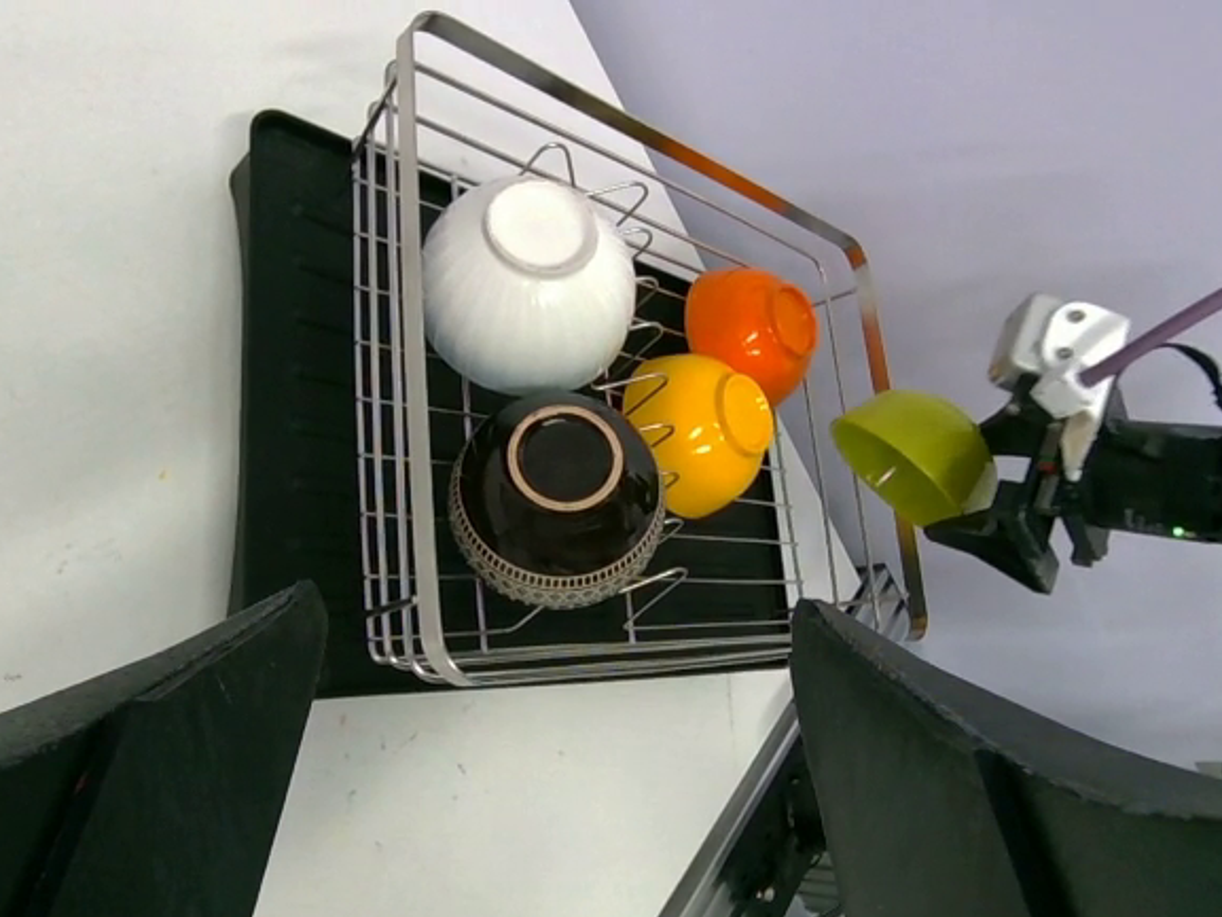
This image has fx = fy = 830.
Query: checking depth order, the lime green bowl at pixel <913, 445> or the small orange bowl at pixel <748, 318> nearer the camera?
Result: Looks like the lime green bowl.
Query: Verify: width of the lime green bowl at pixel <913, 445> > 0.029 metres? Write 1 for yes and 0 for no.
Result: 1
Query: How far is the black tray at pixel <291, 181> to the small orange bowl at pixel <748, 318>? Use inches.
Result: That's roughly 12.1 inches.
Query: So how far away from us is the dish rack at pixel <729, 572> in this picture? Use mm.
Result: Estimated at 596 millimetres.
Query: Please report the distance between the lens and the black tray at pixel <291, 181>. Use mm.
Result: It's about 431 millimetres away.
